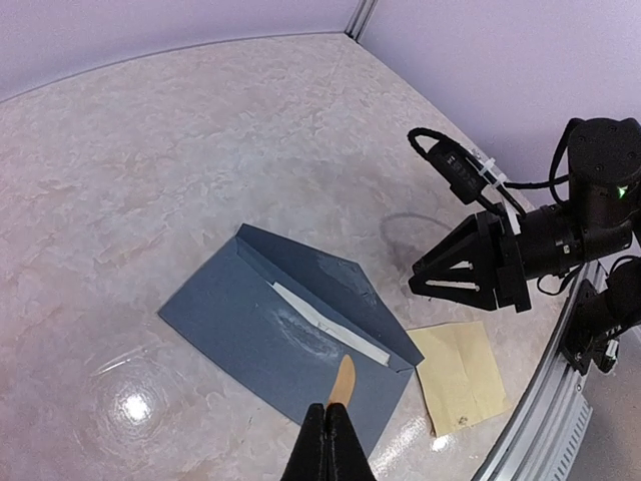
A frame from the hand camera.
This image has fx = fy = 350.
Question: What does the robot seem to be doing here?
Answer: It seems to be handling a dark folded item that looks like an open envelope or folder on a table.

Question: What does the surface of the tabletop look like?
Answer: Pale with mottled, cloudy patches

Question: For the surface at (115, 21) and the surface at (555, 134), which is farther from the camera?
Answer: The surface at (555, 134) is further away.

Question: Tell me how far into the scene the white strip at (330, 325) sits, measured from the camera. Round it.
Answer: That's 33 cm.

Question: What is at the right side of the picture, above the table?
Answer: It is a black robotic hand or gripper with finger-like parts and a cable.

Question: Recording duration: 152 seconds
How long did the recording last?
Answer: 152 seconds

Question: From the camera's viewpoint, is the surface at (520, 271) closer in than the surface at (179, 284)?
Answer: Yes

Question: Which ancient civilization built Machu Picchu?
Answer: Machu Picchu was built by the Inca.

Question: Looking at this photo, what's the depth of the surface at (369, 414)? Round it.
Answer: Estimated at 29 cm.

